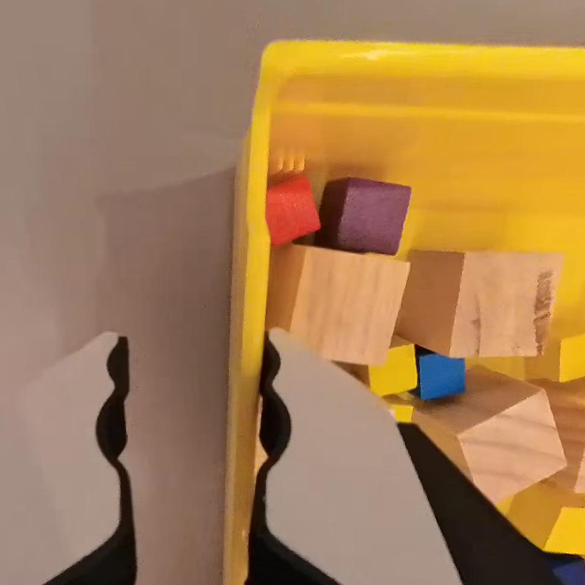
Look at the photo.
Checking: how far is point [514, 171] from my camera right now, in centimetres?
20.9 cm
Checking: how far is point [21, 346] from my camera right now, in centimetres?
18.6 cm
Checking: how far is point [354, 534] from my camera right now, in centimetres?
6.9 cm
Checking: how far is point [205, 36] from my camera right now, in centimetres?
19.5 cm
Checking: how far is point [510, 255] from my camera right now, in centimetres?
19.4 cm
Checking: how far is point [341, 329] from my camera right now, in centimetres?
17.8 cm
